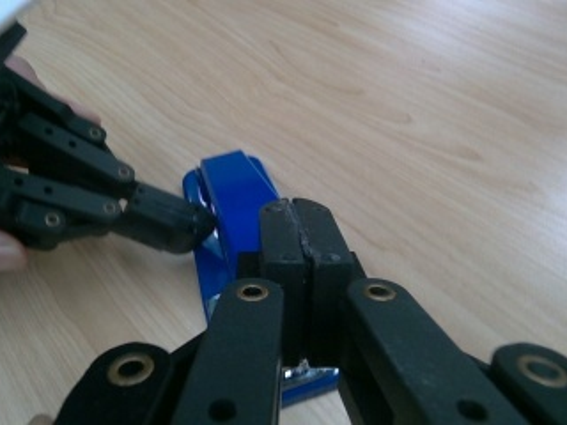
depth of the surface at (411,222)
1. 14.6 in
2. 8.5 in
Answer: 2
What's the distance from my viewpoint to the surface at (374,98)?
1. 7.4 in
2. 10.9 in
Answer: 2
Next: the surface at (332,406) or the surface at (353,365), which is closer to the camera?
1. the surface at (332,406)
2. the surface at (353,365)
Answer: 2
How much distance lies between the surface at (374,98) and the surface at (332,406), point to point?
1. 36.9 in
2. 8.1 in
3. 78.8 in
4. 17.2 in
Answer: 2
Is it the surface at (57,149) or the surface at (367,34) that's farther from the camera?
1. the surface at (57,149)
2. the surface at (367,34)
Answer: 2
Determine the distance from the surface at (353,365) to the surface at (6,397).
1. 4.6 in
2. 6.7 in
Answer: 2
